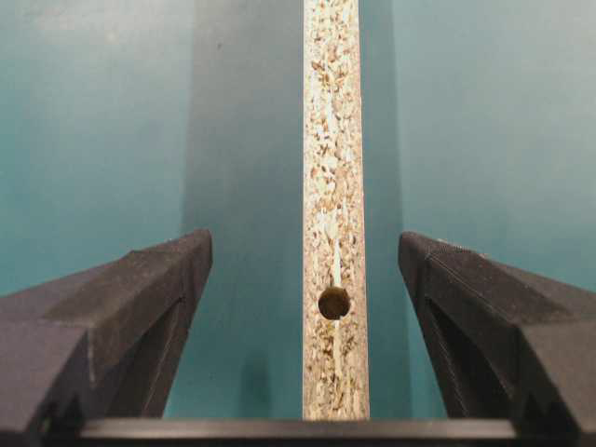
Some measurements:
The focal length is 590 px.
the spot at (426, 163) ↔ the board seen at (333, 141) distance: 0.063 m
estimated depth of the spot at (101, 191): 0.199 m
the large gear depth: not in frame
range the spot at (43, 124) to the spot at (22, 128): 0.007 m
